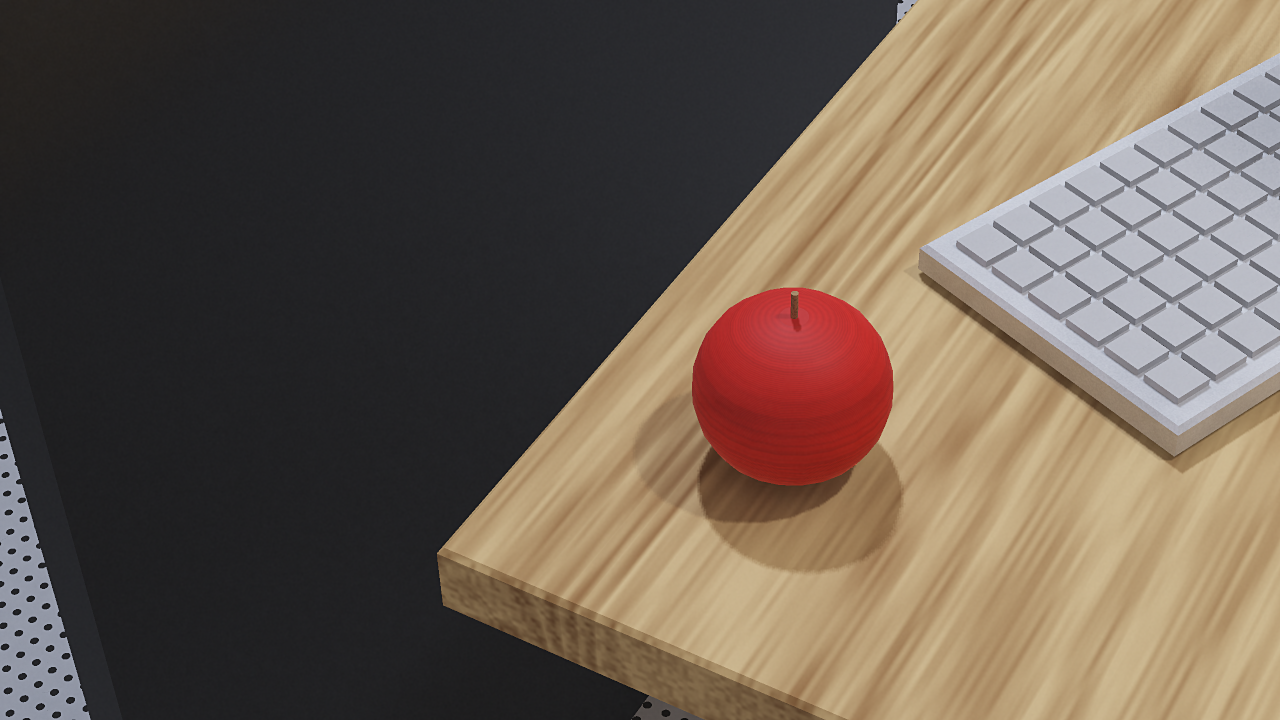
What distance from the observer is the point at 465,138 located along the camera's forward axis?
1046mm

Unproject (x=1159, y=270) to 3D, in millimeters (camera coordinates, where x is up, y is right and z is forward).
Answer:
(33, 191, 844)

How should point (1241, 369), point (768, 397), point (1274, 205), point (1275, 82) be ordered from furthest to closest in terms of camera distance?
point (1275, 82) > point (1274, 205) > point (1241, 369) > point (768, 397)

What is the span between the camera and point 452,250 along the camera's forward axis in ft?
3.510

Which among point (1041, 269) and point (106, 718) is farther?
point (106, 718)

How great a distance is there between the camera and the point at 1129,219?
867 mm

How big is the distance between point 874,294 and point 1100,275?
84 mm

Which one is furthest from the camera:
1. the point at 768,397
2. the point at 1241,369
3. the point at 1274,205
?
the point at 1274,205

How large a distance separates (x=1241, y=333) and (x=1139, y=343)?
37 mm

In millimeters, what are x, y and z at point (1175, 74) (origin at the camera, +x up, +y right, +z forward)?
(120, 224, 964)

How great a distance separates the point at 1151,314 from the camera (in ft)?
2.723

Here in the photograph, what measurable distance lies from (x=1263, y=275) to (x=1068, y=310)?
0.075 metres

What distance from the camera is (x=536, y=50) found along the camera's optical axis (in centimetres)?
107.8

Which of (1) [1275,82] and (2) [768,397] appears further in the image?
(1) [1275,82]

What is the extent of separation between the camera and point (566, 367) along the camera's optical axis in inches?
48.15

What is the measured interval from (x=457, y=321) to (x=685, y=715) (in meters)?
0.479

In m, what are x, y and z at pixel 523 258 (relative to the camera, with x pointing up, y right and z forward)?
(0.050, -0.058, 1.137)

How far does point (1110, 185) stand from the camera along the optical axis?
2.895 ft

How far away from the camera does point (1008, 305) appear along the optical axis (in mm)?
837

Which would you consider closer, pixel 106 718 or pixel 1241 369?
pixel 1241 369

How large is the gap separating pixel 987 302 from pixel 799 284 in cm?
7.2

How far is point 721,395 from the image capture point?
0.759m

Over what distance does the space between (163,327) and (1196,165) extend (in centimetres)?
40.4
